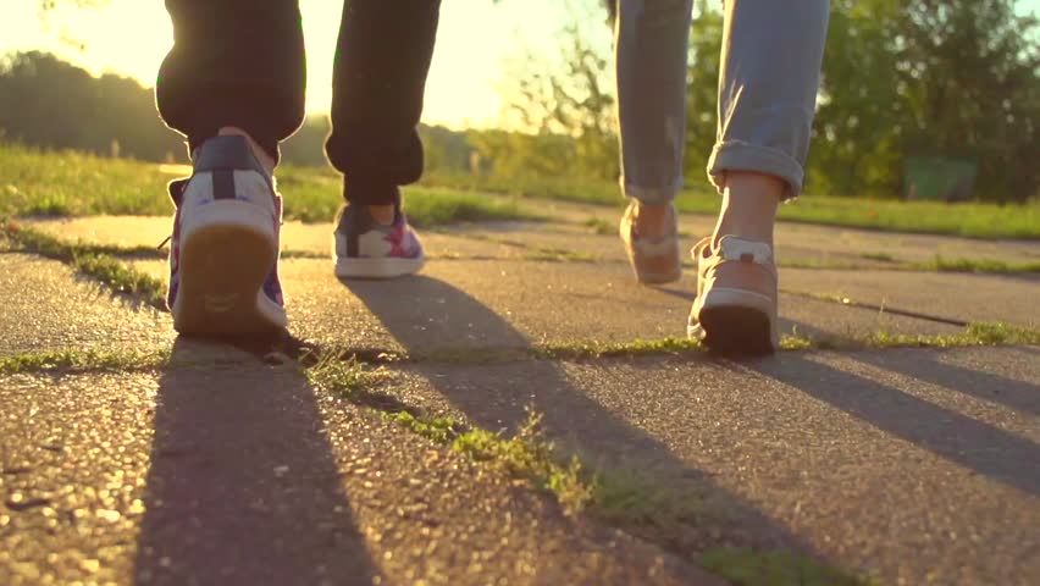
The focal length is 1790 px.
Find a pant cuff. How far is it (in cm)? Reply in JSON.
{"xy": [754, 164], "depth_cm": 215.1}
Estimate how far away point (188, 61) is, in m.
2.089
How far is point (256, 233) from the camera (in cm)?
195.2
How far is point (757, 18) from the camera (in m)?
2.205
